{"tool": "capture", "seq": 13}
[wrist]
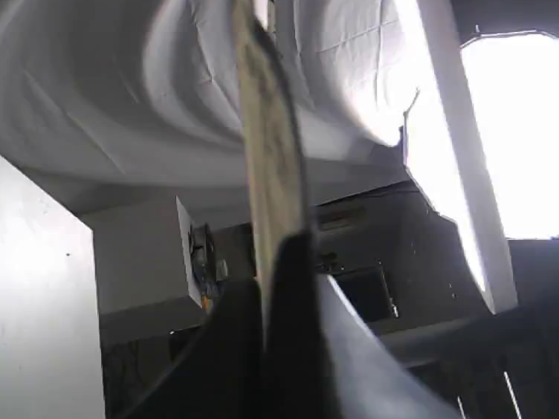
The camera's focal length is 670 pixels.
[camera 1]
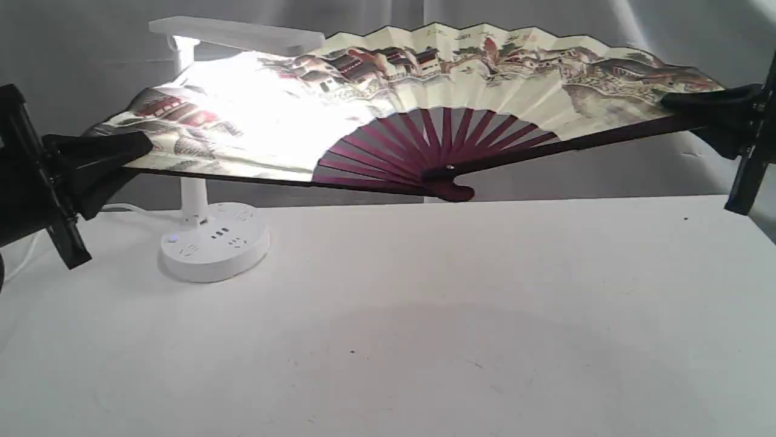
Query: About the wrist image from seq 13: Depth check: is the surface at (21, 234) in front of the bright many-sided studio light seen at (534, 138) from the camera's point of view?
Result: yes
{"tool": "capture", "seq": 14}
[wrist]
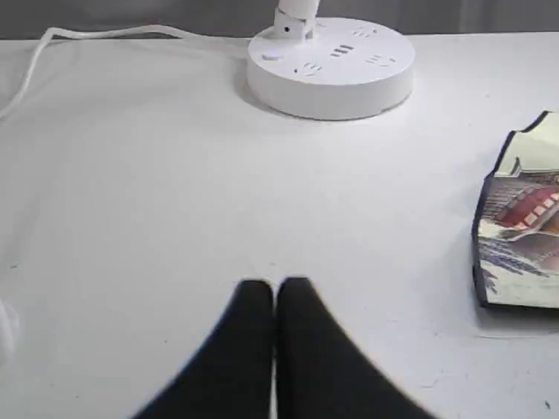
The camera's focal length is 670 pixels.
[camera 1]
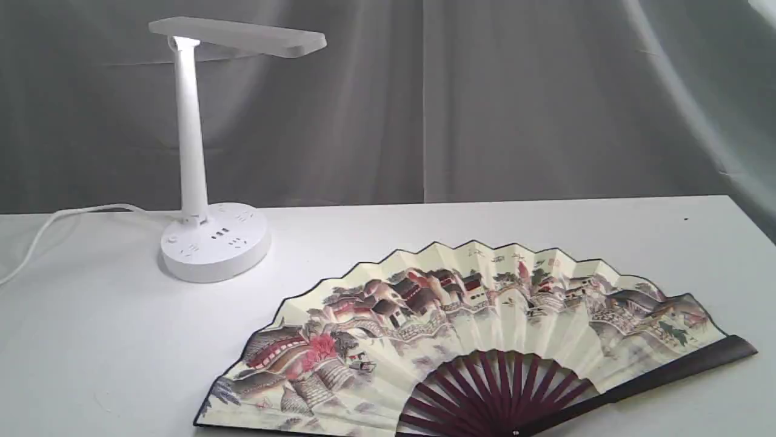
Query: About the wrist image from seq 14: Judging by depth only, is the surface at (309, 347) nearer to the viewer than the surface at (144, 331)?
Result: yes
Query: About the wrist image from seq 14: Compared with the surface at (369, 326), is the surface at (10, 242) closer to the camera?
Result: no
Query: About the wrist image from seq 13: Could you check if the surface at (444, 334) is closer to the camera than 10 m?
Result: yes
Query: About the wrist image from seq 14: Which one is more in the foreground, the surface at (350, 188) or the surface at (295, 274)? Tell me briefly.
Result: The closer one is the surface at (295, 274).
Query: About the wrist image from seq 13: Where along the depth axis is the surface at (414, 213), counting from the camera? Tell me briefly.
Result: It's about 6.47 m away.
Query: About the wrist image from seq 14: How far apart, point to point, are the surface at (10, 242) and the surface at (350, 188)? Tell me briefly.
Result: About 0.23 m.
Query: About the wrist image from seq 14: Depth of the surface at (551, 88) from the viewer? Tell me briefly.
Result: Maybe 0.58 m.
